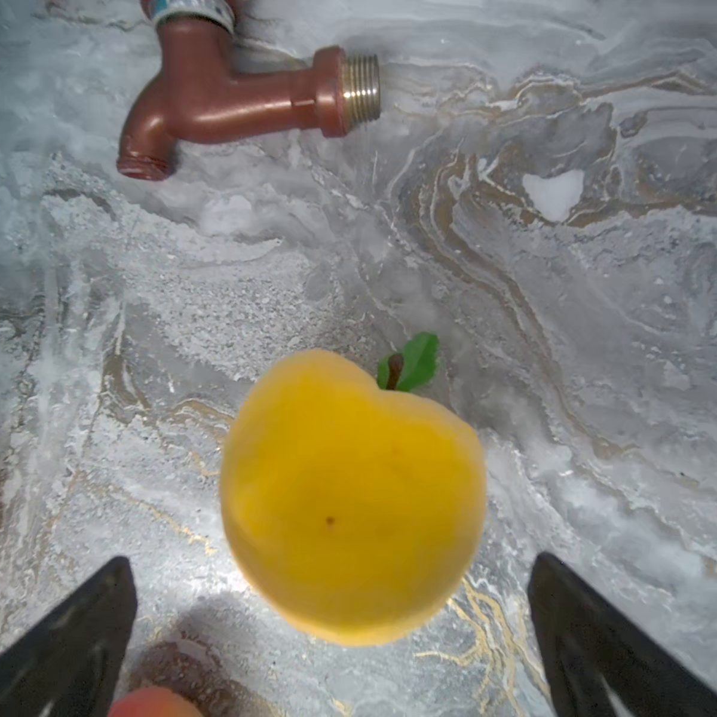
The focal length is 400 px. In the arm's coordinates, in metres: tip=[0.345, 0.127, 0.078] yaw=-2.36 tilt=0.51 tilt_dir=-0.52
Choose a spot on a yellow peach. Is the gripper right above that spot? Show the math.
Yellow peach: at (352, 496)
Going straight down, the gripper lands at: (339, 580)
Gap right in the picture ≈ 0.003 m
Gap up in the picture ≈ 0.019 m
Picture right, in the arm's axes = (cos(yaw), sin(yaw)) = (cos(-2.36), sin(-2.36)) = (-0.710, -0.704)
Picture up, in the arm's axes = (-sin(yaw), cos(yaw)) = (0.704, -0.710)
Move = gap right * picture right + gap up * picture up = 0.003 * (-0.710, -0.704) + 0.019 * (0.704, -0.710) = (0.011, -0.016) m
New position = tip + move = (0.345, 0.127) + (0.011, -0.016) = (0.356, 0.111) m
Distance to move = sqrt(0.011^2 + (-0.016)^2) = 0.019 m
Lined up (within 0.02 m)? 0.019 < 0.02, so yes
